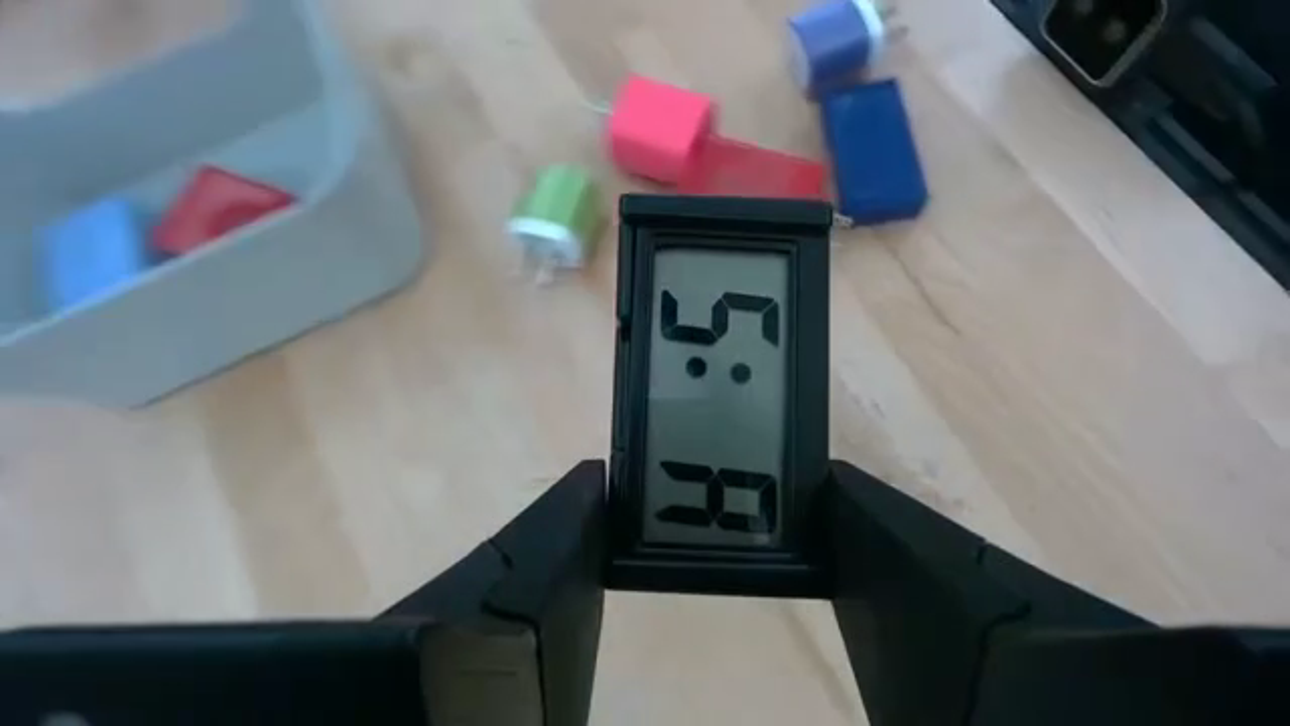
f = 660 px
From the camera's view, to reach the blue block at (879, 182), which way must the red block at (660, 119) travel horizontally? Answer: right
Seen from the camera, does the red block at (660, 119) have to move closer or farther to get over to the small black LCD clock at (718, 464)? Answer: closer
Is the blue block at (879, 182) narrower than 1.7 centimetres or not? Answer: no
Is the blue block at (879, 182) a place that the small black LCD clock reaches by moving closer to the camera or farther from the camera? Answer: farther
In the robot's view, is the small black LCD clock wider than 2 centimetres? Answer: yes
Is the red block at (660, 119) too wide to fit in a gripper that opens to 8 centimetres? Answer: no
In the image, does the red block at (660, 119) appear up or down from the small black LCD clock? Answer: up
